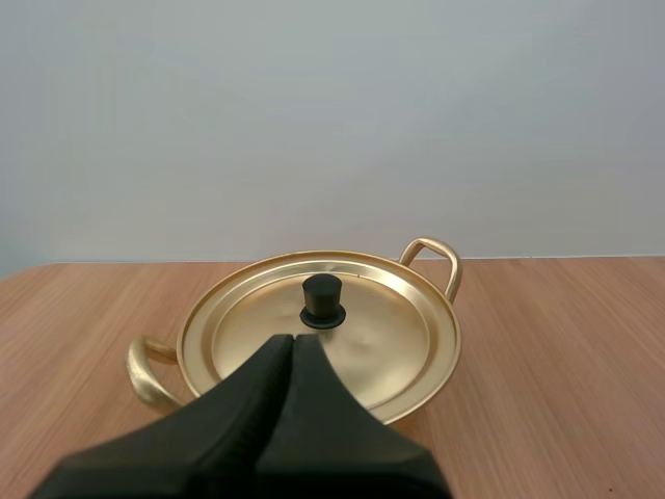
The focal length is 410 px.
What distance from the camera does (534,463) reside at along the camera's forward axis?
0.782 ft

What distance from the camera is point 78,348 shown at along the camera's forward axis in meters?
0.329

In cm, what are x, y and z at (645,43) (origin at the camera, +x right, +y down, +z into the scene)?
(25.8, -17.3, 33.8)

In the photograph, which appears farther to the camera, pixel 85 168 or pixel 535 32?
pixel 85 168

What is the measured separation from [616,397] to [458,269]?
0.480ft

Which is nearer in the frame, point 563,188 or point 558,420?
point 558,420

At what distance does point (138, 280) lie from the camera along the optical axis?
417mm

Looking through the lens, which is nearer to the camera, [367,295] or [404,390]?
[404,390]

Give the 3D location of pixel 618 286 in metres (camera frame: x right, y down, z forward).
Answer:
(0.277, 0.038, 0.397)

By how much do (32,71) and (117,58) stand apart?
0.075 meters

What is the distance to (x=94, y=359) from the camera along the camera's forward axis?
0.318 metres

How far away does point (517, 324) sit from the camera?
34.9 cm

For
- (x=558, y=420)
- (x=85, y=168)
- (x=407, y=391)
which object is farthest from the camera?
(x=85, y=168)

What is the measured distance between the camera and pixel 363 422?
68mm

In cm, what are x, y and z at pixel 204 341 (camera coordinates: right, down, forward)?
(-7.7, 5.3, 22.9)

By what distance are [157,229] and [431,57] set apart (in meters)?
0.316

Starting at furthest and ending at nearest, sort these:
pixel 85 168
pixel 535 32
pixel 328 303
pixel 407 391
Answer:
pixel 85 168, pixel 535 32, pixel 328 303, pixel 407 391

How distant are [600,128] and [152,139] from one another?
41.8 cm

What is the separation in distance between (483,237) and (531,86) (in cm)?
15.3

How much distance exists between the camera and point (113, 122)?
36.5 cm

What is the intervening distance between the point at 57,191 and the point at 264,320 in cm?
29.8

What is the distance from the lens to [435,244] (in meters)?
0.283

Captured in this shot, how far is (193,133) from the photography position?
37.2 centimetres
